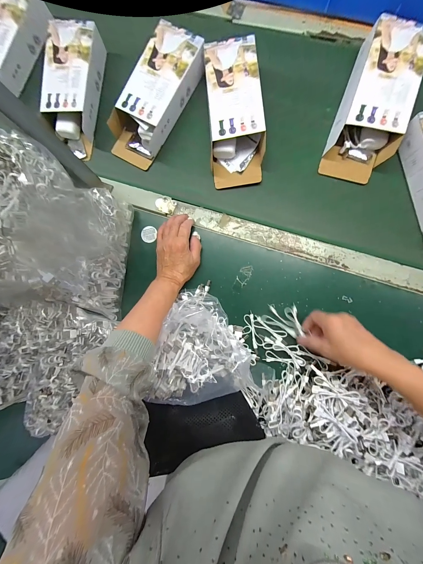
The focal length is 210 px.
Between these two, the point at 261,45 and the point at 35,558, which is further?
the point at 261,45

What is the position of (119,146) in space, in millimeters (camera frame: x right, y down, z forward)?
(-200, -289, 471)

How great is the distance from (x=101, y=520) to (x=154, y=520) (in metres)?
0.05

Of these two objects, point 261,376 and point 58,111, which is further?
point 58,111

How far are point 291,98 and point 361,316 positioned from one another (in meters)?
0.45

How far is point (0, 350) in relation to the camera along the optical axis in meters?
0.35

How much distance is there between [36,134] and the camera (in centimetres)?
31.2

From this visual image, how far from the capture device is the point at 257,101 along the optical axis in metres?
0.40

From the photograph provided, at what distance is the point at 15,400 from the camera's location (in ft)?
1.18

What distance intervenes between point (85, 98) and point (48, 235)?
1.067 feet

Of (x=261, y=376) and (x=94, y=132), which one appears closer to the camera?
(x=261, y=376)

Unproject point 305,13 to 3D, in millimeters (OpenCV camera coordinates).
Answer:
(191, -539, 455)

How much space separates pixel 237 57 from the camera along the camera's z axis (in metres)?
0.41

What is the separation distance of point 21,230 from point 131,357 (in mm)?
243

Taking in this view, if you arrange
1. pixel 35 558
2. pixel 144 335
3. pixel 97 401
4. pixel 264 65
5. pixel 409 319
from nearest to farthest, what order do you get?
pixel 35 558
pixel 97 401
pixel 144 335
pixel 409 319
pixel 264 65

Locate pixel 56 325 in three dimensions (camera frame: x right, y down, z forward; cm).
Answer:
(-26.8, 7.8, 35.7)

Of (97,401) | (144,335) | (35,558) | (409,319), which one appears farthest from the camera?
(409,319)

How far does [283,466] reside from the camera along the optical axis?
236 mm

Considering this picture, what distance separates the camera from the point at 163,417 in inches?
14.21

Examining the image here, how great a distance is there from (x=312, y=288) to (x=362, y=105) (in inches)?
12.69

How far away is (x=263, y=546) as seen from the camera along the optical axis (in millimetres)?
157

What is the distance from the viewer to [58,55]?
0.45m

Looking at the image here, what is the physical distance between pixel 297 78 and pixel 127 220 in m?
0.44
